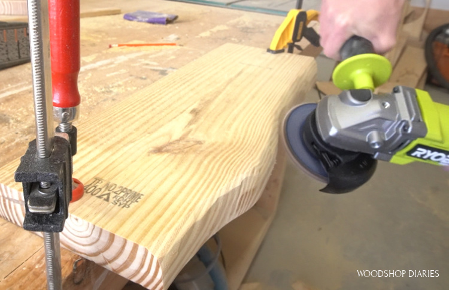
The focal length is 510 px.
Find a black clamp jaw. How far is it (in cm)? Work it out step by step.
Pixel: (46, 186)
Edges: (43, 230), (55, 136)
Size in pixels = √((55 − 43)² + (230 − 136)²) = 95 px
Actual size ≈ 7.2 cm
Depth = focal length × actual size / size in pixels = 510 × 7.2 / 95 = 38.7 cm
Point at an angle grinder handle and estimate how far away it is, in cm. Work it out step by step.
Pixel: (355, 47)
Edges: (340, 51), (372, 43)
Size in pixels = √((372 − 340)² + (51 − 43)²) = 33 px
Actual size ≈ 3.8 cm
Depth = focal length × actual size / size in pixels = 510 × 3.8 / 33 = 58.7 cm
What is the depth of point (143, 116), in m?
0.557
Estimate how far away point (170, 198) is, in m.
0.457
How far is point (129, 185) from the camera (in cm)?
46.5
